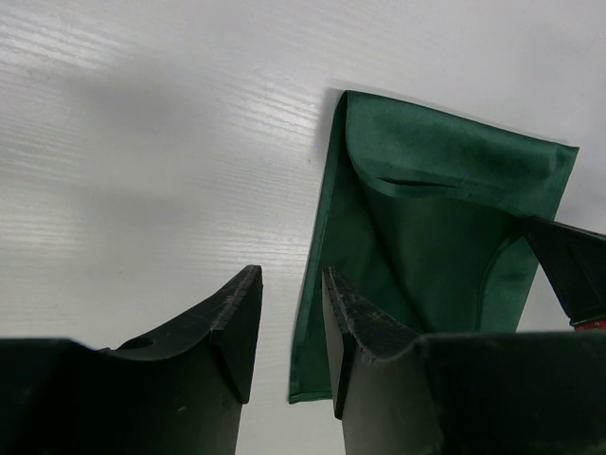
Of the surface at (184,21) and the napkin @ (426,228), the one farther from the camera is the napkin @ (426,228).
Of the two, the surface at (379,259) and the surface at (230,230), the farther is the surface at (379,259).
From the lens, the surface at (175,420) is about 0.060 meters away.
The camera is separated from the surface at (156,421) by 0.055 meters.
The surface at (507,205) appears at a camera distance of 0.334 meters.
The 3D distance between the surface at (507,205) and the napkin @ (426,228) comes to 0.094 meters.
The surface at (428,279) sits 0.323 meters from the camera.
